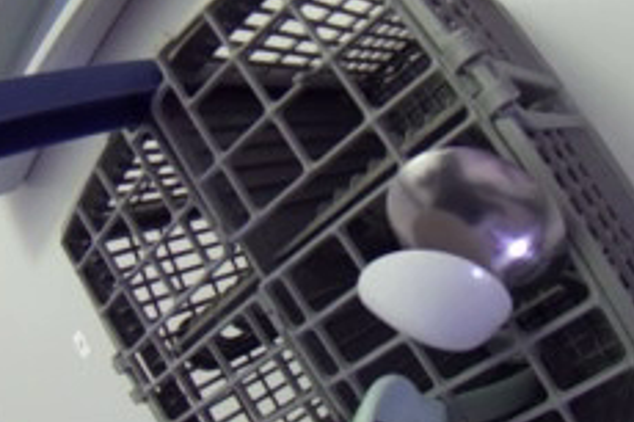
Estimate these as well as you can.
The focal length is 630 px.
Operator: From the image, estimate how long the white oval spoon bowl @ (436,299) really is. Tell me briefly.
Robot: Best guess, 1.0 inches.
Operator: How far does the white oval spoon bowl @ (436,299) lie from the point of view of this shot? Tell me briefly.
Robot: 4.2 inches, roughly.
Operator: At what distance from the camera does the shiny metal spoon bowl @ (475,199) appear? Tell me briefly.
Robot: Maybe 4.1 inches.
